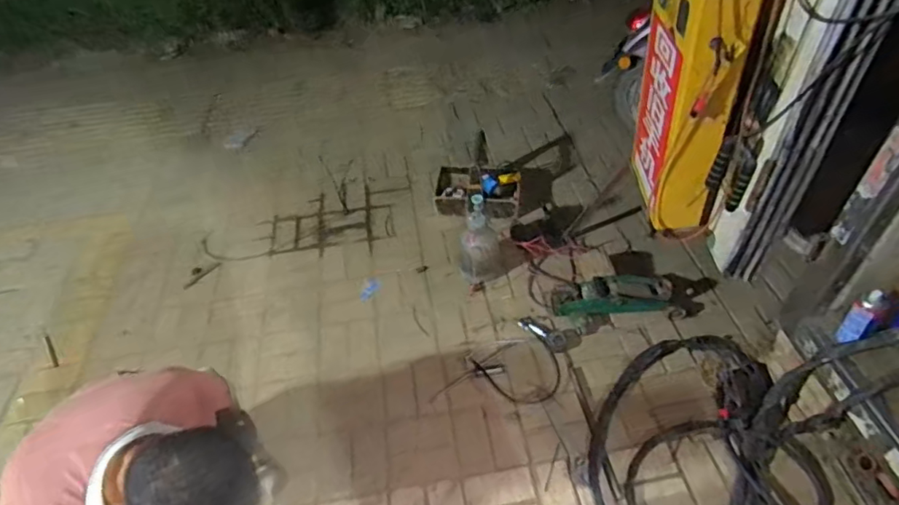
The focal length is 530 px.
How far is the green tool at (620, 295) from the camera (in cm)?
171.9
